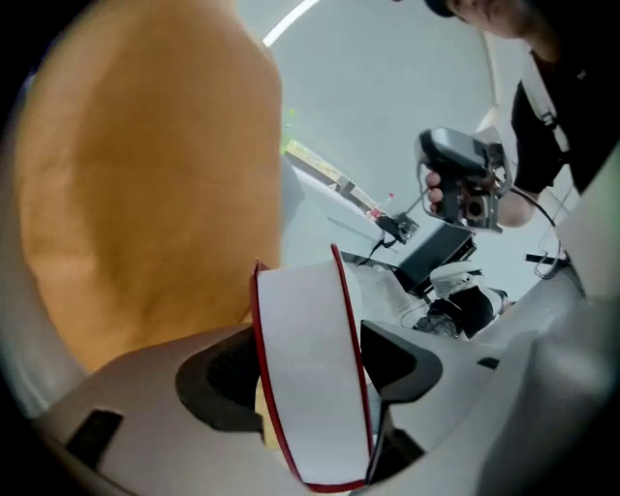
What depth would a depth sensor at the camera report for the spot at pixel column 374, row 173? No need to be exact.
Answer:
36 in
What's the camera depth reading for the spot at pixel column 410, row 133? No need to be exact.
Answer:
29 in
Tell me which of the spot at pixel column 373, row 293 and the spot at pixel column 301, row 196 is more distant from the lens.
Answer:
The spot at pixel column 373, row 293
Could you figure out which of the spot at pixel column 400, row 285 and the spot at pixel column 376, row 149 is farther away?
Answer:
The spot at pixel column 400, row 285
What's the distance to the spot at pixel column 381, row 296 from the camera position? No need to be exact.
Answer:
45 in
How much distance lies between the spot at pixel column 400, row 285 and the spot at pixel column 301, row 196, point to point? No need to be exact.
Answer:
64 in
